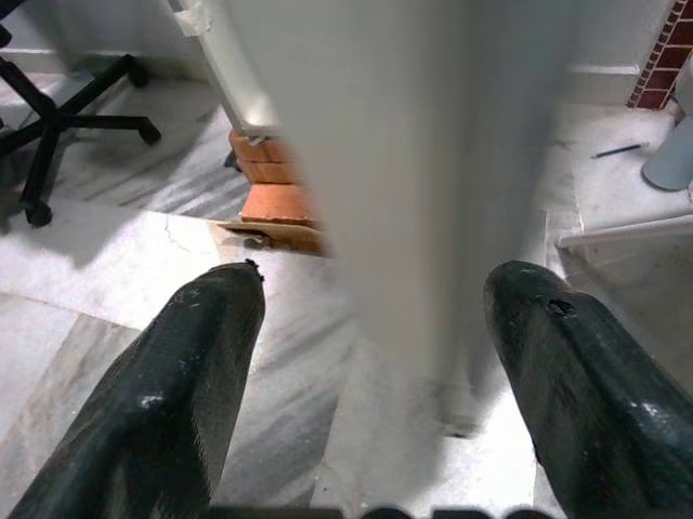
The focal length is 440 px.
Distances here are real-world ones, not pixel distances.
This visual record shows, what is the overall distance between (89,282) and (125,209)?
0.660ft

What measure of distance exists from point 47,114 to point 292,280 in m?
1.013

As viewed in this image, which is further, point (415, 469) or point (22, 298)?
point (22, 298)

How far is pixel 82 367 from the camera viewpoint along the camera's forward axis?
0.868 meters

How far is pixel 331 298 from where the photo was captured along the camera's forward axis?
848 millimetres

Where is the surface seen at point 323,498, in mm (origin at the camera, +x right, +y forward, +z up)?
(-40, 669, -366)

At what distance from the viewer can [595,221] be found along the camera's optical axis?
83.3 cm

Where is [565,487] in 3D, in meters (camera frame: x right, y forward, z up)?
(0.033, 0.067, -0.035)

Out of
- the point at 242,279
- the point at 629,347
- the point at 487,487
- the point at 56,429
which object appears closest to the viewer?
the point at 629,347

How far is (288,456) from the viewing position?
715mm

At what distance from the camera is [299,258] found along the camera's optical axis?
904 mm

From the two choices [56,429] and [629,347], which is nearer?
[629,347]

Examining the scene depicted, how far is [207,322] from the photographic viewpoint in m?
0.069

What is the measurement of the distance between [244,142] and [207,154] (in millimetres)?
237

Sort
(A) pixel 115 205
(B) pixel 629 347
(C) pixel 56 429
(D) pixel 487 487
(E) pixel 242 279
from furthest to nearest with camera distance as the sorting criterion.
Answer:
(A) pixel 115 205 > (C) pixel 56 429 > (D) pixel 487 487 > (E) pixel 242 279 > (B) pixel 629 347

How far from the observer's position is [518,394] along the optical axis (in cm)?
8.4

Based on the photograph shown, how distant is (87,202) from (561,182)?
1.121 m

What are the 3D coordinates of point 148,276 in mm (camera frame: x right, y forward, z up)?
(-434, 956, -40)

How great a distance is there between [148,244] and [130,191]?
19.6 centimetres

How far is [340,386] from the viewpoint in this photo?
75.7 centimetres

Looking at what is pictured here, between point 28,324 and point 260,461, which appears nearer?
point 260,461

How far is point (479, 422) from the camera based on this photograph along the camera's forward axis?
674 mm
